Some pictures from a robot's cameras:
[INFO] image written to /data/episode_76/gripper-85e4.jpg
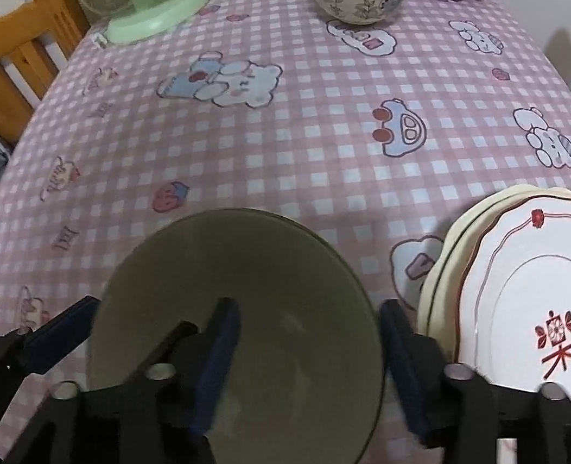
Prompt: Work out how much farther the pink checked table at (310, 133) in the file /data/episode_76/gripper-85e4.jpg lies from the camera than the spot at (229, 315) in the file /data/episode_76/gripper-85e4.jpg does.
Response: 168 mm

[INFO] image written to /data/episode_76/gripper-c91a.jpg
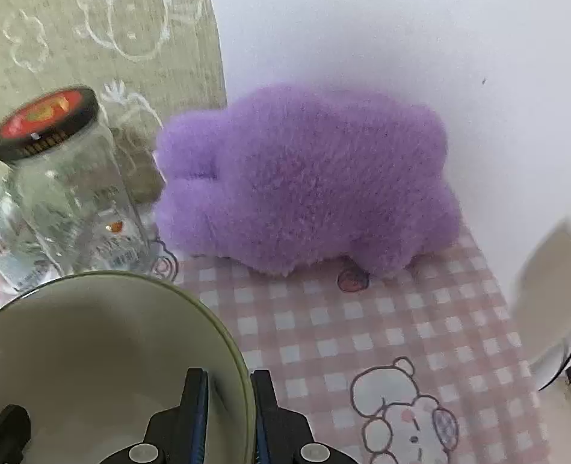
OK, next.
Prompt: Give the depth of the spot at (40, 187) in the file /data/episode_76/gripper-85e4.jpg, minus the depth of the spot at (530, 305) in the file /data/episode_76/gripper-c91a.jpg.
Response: -283 mm

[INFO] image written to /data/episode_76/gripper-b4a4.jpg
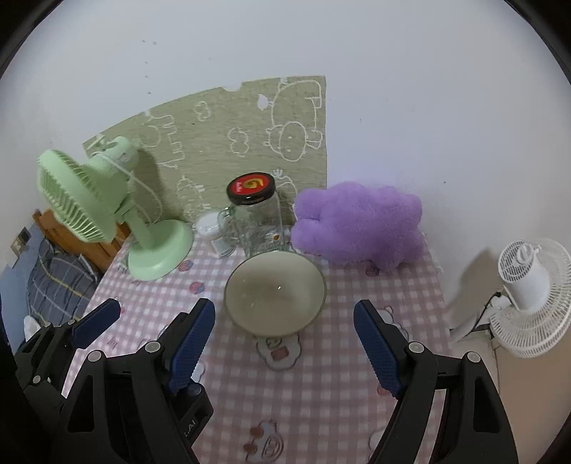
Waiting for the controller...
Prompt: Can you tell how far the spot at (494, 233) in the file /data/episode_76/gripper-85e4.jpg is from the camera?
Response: 154 mm

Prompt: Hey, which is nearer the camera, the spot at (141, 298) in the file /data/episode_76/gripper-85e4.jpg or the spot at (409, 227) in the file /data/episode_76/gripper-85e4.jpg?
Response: the spot at (141, 298) in the file /data/episode_76/gripper-85e4.jpg

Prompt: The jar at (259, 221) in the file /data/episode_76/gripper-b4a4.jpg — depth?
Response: 314 mm

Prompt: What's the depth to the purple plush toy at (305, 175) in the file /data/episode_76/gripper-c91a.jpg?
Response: 228 mm

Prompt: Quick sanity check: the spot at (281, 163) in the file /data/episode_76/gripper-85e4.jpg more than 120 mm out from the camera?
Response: yes

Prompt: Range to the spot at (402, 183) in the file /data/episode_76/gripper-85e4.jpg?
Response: 237 mm

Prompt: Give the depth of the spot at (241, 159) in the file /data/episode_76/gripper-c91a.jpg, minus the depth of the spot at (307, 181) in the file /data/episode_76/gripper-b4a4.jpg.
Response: -136 mm

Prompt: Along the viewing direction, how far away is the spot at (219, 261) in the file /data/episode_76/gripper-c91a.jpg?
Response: 276 mm

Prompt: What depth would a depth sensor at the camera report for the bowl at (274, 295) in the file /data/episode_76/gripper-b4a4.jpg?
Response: 308 mm

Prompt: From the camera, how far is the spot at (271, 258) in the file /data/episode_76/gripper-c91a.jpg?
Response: 251 mm

